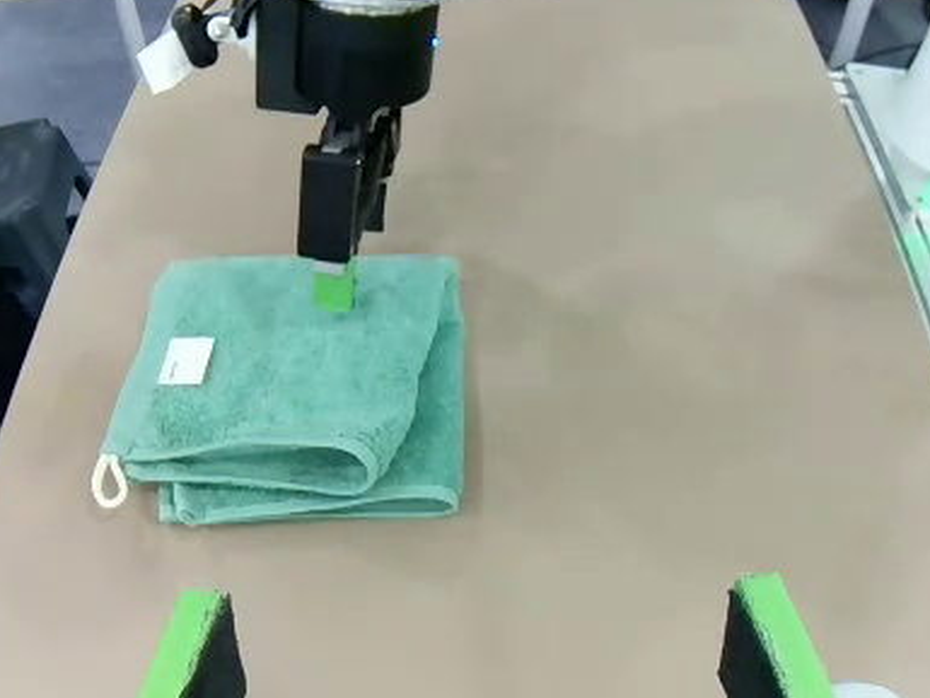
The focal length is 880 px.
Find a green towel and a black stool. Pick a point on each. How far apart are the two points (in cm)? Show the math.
Green towel: at (320, 411), depth ≈ 47.7 cm
Black stool: at (8, 179), depth ≈ 129.6 cm
Offset in the image plane ≈ 77.5 cm
Depth offset = 129.6 − 47.7 = 81.9 cm
Distance = √(offset in the image plane² + depth offset²) = √(77.5² + 81.9²) = 112.8 cm
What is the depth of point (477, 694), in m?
0.414
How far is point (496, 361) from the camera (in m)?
0.528
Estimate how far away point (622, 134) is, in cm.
64.9
